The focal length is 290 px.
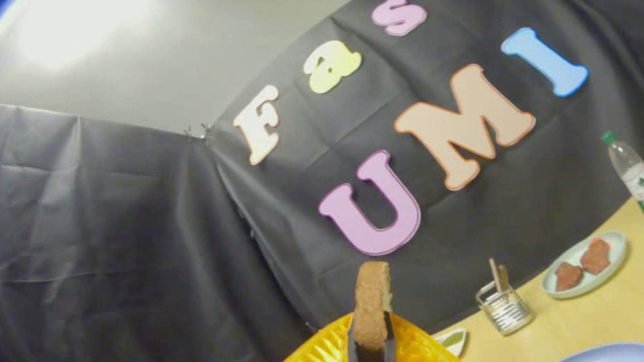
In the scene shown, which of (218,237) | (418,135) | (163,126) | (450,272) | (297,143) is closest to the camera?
(450,272)

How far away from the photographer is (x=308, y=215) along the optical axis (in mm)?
1083

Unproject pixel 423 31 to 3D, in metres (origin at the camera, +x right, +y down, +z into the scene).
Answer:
(0.348, -0.668, 0.911)

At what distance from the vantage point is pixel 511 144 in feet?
2.350

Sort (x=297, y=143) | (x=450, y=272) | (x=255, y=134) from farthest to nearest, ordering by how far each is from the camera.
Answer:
(x=255, y=134) > (x=297, y=143) > (x=450, y=272)

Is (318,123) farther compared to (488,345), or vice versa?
(318,123)

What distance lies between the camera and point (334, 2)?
1.176m

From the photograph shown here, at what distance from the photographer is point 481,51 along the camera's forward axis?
2.571 feet

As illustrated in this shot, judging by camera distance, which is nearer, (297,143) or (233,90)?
(297,143)

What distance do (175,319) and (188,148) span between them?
3.268 ft

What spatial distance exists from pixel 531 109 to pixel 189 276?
1.208 metres

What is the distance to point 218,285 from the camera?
829mm

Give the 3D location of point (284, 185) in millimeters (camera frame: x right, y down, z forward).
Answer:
(-155, 21, 1168)

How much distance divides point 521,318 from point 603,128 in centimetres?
70.2

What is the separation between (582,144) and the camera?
1.920 feet

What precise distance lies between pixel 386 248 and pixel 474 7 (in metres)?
1.102

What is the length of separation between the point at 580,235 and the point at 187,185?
144.0 cm

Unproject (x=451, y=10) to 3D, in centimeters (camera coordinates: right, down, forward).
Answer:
(45.2, -78.8, 85.2)

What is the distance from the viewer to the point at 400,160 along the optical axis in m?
0.908

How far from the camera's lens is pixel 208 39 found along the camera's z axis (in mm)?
1228

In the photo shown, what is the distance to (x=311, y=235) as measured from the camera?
3.458 ft

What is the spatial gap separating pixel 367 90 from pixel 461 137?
401 millimetres

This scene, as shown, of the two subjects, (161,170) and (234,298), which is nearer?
(234,298)
